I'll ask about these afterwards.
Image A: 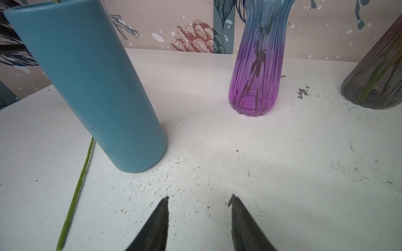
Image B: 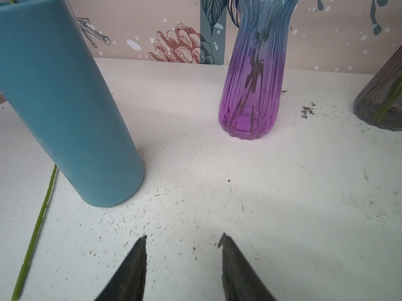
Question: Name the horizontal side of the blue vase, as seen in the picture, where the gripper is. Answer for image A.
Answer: right

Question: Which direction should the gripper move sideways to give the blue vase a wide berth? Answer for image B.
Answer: right

